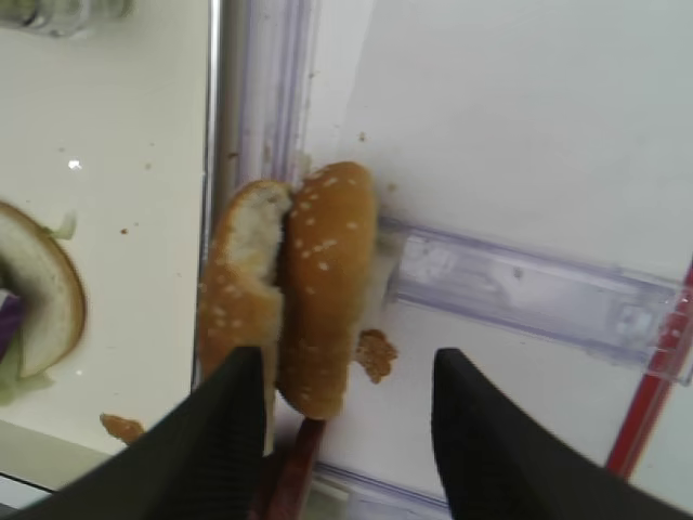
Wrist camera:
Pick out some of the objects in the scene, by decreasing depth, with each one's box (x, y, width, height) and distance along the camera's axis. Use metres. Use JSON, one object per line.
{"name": "round bread slice", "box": [0, 203, 86, 174], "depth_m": 0.239}
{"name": "purple onion piece", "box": [0, 289, 24, 72], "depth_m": 0.225}
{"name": "white cutting board", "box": [0, 0, 208, 487], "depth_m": 0.223}
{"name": "clear plastic bar", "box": [382, 220, 309, 164], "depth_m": 0.206}
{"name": "white cutting board", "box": [303, 0, 390, 494], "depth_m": 0.188}
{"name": "round bread slice", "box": [278, 162, 99, 257], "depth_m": 0.141}
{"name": "sesame bread bun", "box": [198, 181, 93, 272], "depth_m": 0.132}

